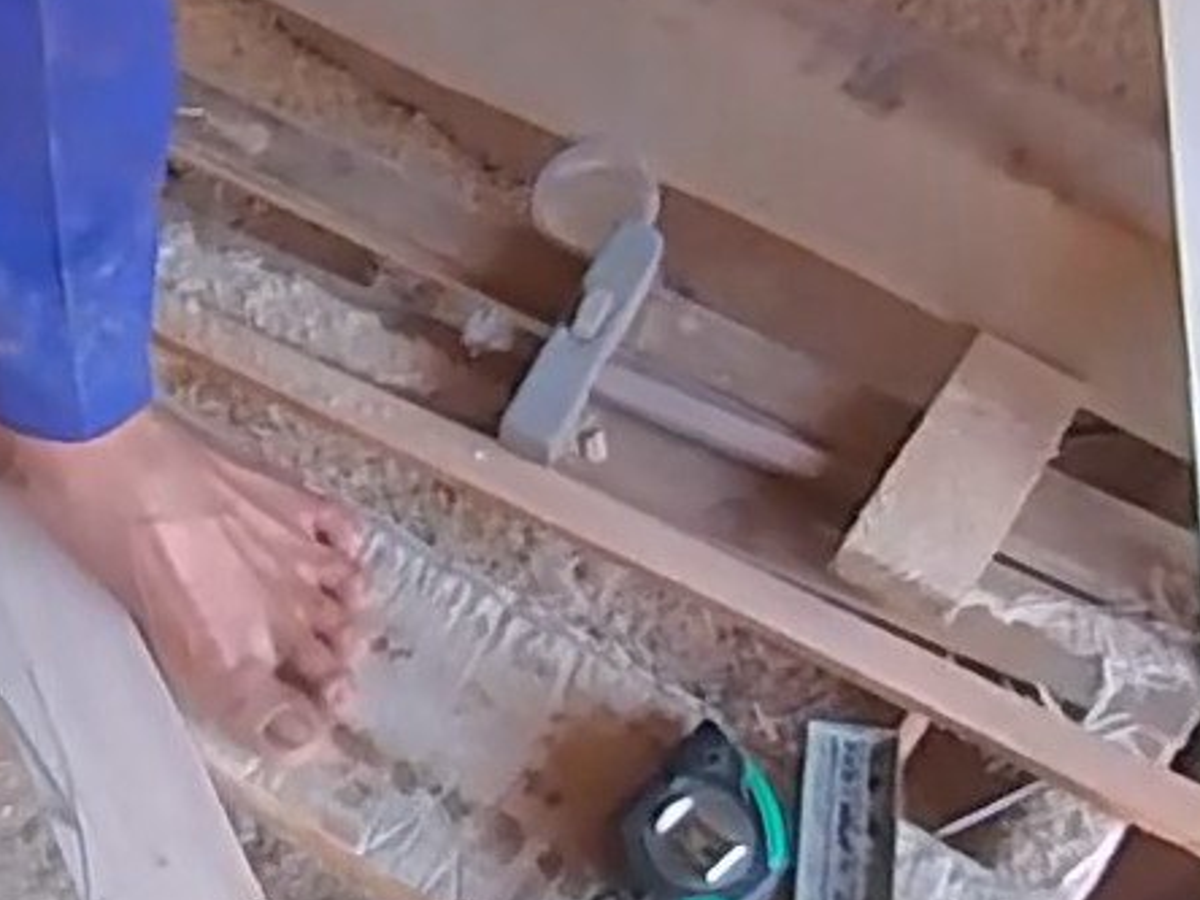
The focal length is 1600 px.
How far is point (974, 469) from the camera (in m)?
0.823
